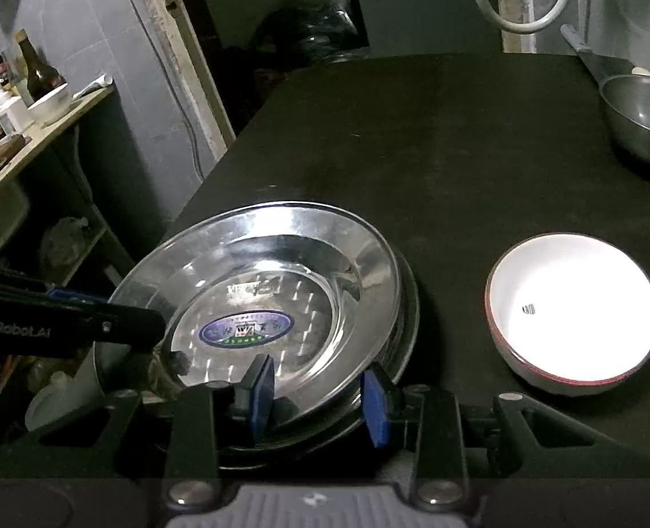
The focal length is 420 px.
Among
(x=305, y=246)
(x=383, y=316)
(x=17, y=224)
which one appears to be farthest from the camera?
(x=17, y=224)

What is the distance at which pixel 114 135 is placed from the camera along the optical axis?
104.8cm

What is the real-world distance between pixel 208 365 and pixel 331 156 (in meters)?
0.235

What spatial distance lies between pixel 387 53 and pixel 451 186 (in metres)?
0.971

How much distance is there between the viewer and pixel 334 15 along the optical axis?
1.540m

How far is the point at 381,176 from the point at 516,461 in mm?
288

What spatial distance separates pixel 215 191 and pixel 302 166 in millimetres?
83

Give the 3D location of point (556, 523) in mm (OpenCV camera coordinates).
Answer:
(31, 34, 42)

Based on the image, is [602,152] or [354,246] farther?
[602,152]

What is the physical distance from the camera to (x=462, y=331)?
0.214 meters

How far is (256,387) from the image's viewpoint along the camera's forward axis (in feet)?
0.378

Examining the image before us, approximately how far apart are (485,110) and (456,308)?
0.243 meters

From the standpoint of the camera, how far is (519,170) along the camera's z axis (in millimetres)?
298

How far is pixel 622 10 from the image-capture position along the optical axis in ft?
1.237

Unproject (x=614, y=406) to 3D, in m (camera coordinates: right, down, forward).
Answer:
(0.138, 0.067, 0.160)

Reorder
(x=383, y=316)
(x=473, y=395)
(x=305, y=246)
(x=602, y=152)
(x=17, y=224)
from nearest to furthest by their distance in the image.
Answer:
(x=383, y=316)
(x=473, y=395)
(x=305, y=246)
(x=602, y=152)
(x=17, y=224)

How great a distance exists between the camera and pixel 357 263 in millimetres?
199

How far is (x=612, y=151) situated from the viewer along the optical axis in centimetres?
29.0

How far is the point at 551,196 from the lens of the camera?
27.0 centimetres

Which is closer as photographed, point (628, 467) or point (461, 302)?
point (628, 467)

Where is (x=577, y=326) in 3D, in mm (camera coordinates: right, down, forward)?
(119, 29, 174)

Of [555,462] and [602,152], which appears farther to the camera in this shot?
[602,152]

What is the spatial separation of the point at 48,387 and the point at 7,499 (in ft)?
3.674
